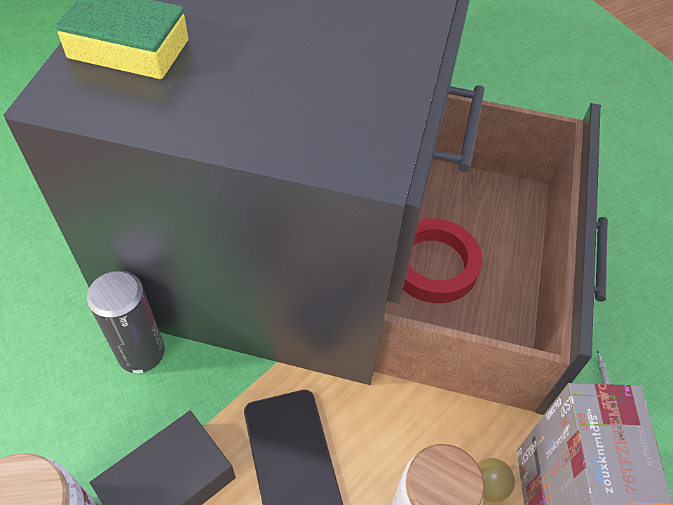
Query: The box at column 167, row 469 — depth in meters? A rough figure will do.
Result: The box at column 167, row 469 appears at a camera distance of 0.64 metres.
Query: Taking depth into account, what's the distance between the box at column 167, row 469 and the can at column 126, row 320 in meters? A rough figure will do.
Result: The box at column 167, row 469 and the can at column 126, row 320 are 0.15 metres apart.
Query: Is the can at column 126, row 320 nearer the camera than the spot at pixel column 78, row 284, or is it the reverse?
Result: The nearer to the camera, of the can at column 126, row 320 and the spot at pixel column 78, row 284, is the can at column 126, row 320.
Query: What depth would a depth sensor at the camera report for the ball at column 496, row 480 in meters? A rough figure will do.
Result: The z-distance from the camera to the ball at column 496, row 480 is 0.65 metres.
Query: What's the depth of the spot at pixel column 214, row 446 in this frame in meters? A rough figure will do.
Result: The picture puts the spot at pixel column 214, row 446 at a depth of 0.66 metres.
